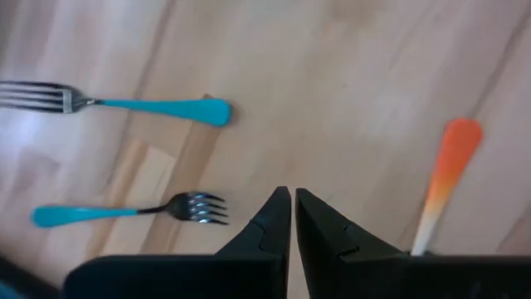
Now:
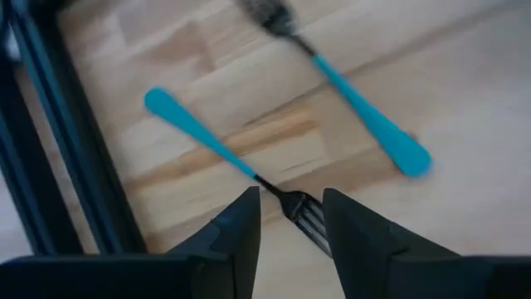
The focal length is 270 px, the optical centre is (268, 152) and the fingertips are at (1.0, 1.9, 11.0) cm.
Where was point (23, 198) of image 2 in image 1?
out of view
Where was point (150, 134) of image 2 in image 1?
[59, 243]
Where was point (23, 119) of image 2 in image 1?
out of view
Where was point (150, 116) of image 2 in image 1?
[50, 230]
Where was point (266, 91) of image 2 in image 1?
[102, 149]
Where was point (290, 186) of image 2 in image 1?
[167, 197]
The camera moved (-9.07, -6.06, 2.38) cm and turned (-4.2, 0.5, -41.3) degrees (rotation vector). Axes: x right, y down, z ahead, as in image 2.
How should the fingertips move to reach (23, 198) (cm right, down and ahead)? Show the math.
Match in image 1: out of view, so can't triangulate
Estimated depth ≈ 20.4 cm
Right of the camera ≈ -18.7 cm
Down from the camera ≈ 3.5 cm
Offset = (right, down, depth) − fingertips = (-18.7, 3.5, 20.4) − (1.0, 1.9, 11.0) = (-19.7, 1.6, 9.4) cm
Would closing now pinch that exact spot? no
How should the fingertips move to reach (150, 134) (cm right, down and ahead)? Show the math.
Match in image 1: (59, 243)
Lens distortion: small
Corrected for the turn = (59, 243) rotated by (4.2, -0.5, 41.3) degrees = (54, 63)
Disparity in x = 54 − 150 = -96 px
Pixels from centre = 54 − 268 = -214 px
Depth = (focal length × move right − pixels from centre × move ahead) ÷ disparity = (270 × (-9.07) − (-214) × 2.38) ÷ (-96) = (-2448.9 − (-509.32)) ÷ (-96) = -1939.58 ÷ (-96) = 20.2 cm
Right of the camera = (x − centre x) × depth ÷ focal length = (150 − 268) × 20.2 ÷ 270 = -8.8 cm
Down from the camera = (y − centre y) × depth ÷ focal length = (134 − 152) × 20.2 ÷ 270 = -1.3 cm
Offset = (right, down, depth) − fingertips = (-8.8, -1.3, 20.2) − (1.0, 1.9, 11.0) = (-9.8, -3.2, 9.2) cm
Would closing now pinch that exact spot? no
